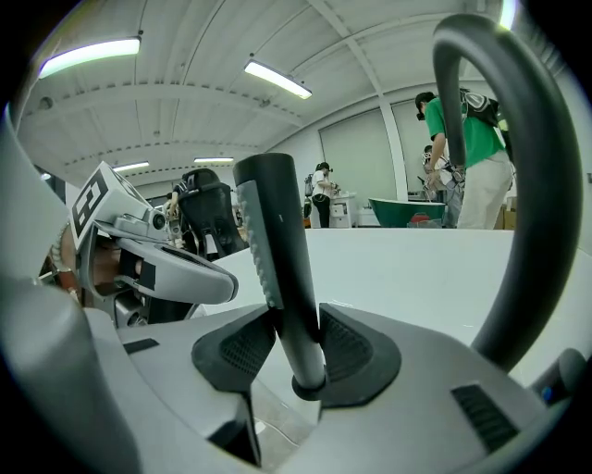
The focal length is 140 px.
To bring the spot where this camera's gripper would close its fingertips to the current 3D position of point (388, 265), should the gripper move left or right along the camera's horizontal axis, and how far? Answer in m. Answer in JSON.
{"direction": "right", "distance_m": 0.277}

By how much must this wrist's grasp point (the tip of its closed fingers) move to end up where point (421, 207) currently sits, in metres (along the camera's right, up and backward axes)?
(1.815, 0.449, -1.539)

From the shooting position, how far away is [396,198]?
2.49 meters

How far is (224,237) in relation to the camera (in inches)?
42.95

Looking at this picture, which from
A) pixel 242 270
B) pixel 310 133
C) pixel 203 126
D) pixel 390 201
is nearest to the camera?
pixel 242 270

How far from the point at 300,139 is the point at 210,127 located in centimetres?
227.1

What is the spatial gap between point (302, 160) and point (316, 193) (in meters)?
1.64

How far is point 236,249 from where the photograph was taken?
1.16 m

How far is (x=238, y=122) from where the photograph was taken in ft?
8.34

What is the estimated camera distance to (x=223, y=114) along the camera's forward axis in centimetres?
210.0

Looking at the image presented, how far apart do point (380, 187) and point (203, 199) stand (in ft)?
10.15

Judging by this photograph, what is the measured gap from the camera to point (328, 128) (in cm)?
286.3

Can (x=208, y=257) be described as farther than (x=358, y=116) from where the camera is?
No

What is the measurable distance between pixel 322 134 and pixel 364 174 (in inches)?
58.20

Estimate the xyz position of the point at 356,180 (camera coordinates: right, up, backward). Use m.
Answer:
(1.310, 1.213, -2.904)

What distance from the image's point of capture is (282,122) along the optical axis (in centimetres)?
298.8

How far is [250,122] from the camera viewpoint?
262.4 cm

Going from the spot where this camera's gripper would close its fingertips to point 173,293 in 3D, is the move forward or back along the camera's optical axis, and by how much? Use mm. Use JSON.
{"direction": "back", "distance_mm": 19}

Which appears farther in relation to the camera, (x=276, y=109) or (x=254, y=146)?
(x=254, y=146)

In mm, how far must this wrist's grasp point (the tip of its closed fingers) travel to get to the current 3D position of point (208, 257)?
1202

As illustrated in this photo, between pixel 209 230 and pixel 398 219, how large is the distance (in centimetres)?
249.0

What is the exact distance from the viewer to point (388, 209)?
77.51 inches

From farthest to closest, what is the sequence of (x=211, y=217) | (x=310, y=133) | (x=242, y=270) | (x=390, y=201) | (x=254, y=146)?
(x=254, y=146) → (x=310, y=133) → (x=390, y=201) → (x=211, y=217) → (x=242, y=270)

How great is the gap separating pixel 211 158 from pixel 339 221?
12.561 ft

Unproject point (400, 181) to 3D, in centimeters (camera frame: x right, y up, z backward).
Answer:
(198.2, 102.2, -225.2)

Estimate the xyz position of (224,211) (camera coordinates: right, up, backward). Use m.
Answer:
(-0.583, 0.182, -1.014)

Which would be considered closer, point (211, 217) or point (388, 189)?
point (211, 217)
